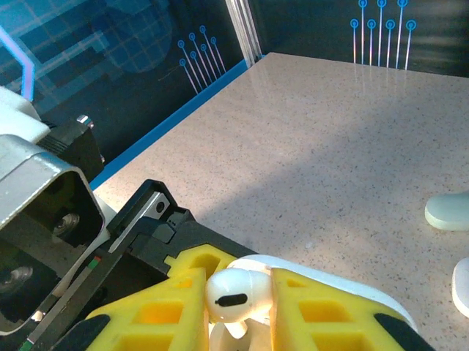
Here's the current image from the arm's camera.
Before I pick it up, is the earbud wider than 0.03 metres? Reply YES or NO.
NO.

